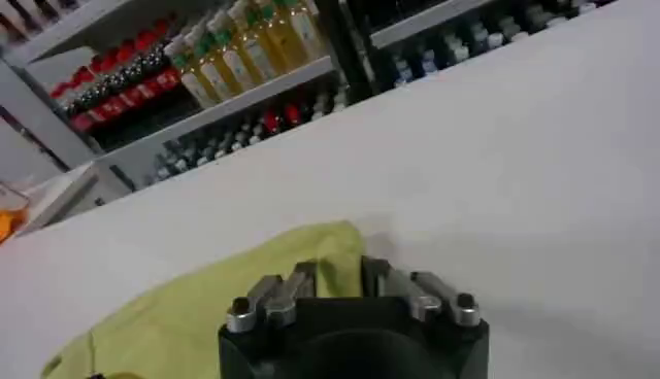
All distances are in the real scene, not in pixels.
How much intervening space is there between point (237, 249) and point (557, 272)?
0.25 metres

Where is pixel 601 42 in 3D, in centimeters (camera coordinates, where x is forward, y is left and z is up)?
(31.4, -24.8, 14.2)

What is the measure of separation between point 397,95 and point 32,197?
97.0 centimetres

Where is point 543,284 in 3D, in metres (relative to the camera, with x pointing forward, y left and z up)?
(0.180, -0.111, -0.047)

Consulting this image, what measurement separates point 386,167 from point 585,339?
0.20m

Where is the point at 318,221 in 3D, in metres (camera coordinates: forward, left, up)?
(0.297, 0.014, -0.022)

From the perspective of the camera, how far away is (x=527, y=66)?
0.34m

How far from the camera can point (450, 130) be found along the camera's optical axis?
0.31 m

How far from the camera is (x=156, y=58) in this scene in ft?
3.11

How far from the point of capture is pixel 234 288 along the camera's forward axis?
0.28 metres

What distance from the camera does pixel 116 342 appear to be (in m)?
0.29

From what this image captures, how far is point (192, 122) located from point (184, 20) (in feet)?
1.23

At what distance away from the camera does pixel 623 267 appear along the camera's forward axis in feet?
0.56

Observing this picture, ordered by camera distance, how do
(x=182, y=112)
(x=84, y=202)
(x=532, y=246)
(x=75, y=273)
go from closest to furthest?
(x=532, y=246)
(x=75, y=273)
(x=84, y=202)
(x=182, y=112)

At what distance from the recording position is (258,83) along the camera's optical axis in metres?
0.96

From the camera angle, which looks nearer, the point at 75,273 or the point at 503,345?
the point at 503,345

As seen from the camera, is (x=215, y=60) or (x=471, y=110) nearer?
(x=471, y=110)

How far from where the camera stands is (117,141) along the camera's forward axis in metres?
1.12

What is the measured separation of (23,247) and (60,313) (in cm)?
32.4

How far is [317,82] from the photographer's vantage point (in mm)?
1110

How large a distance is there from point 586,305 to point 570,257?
28mm

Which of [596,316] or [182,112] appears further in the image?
[182,112]

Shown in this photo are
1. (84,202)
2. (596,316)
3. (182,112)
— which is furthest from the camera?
(182,112)
